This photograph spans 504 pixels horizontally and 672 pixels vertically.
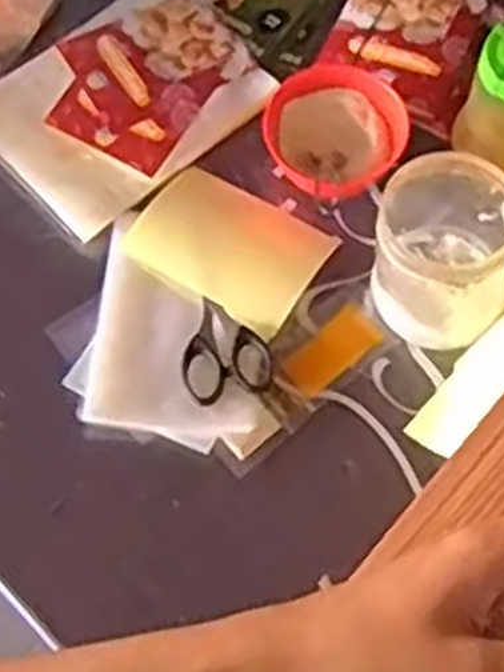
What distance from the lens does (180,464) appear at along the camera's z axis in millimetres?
694

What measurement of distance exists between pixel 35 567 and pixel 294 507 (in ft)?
0.555

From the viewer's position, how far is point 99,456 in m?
0.692

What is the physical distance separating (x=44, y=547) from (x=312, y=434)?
18.7 cm

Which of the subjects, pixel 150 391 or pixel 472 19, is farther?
pixel 472 19

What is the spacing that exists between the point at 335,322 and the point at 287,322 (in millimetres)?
34

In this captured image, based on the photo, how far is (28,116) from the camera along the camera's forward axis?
2.577 ft

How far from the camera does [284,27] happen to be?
0.828m

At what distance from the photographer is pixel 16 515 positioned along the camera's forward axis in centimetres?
68.0

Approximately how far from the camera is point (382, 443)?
0.707m

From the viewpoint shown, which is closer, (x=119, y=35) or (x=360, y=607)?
(x=360, y=607)

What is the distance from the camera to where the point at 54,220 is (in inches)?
29.99

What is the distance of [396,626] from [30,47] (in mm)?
609

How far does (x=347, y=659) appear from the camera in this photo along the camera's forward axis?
0.344 meters

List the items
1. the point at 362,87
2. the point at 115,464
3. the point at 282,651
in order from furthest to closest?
the point at 362,87
the point at 115,464
the point at 282,651

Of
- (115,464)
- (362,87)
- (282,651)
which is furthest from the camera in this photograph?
(362,87)

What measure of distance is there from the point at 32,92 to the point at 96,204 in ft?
0.360

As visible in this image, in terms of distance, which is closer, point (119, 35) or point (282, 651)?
point (282, 651)

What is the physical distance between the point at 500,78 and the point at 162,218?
0.255 meters

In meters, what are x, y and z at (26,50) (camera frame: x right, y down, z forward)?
(-0.178, -0.225, 0.812)

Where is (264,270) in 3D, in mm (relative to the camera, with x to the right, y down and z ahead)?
(9, -48, 747)

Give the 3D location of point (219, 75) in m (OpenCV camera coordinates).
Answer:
(-0.025, -0.202, 0.800)

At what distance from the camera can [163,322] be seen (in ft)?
2.385
